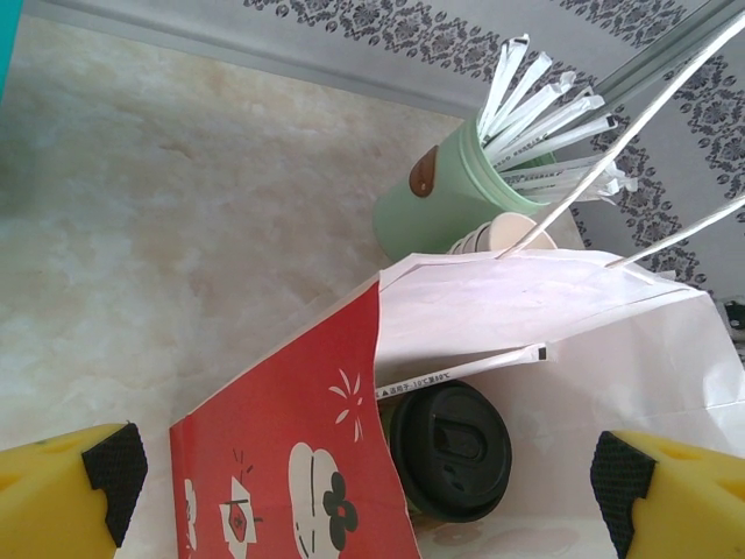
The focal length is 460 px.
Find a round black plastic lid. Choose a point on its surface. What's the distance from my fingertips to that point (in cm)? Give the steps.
Where the fingertips would meet: at (368, 450), depth ≈ 9.4 cm
Round black plastic lid: at (451, 451), depth ≈ 27.7 cm
Forward = object depth - fingertip depth = 27.7 - 9.4 = 18.3 cm
Right of the fingertips ≈ 5.2 cm
Down from the fingertips ≈ 6.7 cm
Straight-line distance = sqrt(forward^2 + right^2 + down^2) = sqrt(18.3^2 + 5.2^2 + 6.7^2) = 20.2 cm
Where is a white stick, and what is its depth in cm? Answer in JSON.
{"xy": [537, 230], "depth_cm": 14.7}
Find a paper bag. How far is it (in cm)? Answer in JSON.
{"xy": [643, 358], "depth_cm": 25.4}
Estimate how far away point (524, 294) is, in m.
0.211
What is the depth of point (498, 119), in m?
0.413
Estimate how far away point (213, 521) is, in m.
0.222
